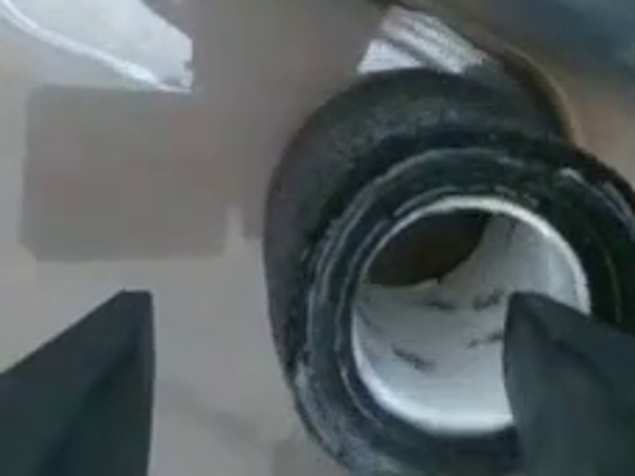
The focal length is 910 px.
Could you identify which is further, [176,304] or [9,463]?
[176,304]

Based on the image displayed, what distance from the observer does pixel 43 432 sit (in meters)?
0.07

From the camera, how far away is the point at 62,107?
156 millimetres

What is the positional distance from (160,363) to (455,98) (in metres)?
0.07

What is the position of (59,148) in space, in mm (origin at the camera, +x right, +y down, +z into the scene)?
(-46, -16, 157)

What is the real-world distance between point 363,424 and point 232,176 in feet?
0.22

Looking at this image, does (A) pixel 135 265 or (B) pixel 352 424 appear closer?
(B) pixel 352 424

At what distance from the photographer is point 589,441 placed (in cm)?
8.9

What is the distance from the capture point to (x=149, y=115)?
0.16 meters

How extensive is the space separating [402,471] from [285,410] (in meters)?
0.07

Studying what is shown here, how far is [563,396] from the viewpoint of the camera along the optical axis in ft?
0.30

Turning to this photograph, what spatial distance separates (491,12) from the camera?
15.4 centimetres

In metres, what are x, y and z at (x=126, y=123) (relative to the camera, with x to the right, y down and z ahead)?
(-0.034, -0.020, 0.157)

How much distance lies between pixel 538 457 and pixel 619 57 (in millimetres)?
82

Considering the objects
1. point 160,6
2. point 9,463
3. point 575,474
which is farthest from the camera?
point 160,6

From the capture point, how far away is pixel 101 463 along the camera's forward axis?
8.0 centimetres

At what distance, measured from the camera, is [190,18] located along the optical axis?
0.500 ft
